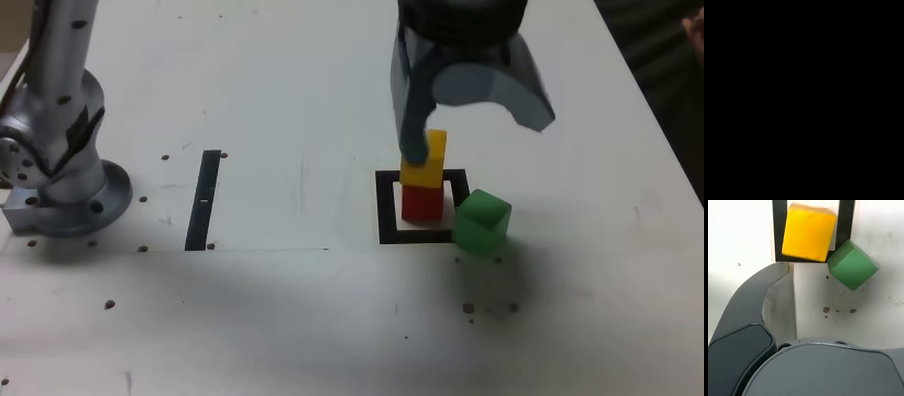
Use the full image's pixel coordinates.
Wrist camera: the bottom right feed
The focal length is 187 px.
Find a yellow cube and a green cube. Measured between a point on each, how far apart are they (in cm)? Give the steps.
Yellow cube: at (808, 232), depth ≈ 15.6 cm
Green cube: at (851, 265), depth ≈ 20.8 cm
Difference in the image plane ≈ 5.7 cm
Depth difference = 20.8 - 15.6 = 5.2 cm
Total distance = sqrt(difference in the image plane^2 + depth difference^2) = sqrt(5.7^2 + 5.2^2) = 7.7 cm
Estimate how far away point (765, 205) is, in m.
0.226
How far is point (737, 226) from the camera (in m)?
0.240
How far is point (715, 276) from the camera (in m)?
0.278
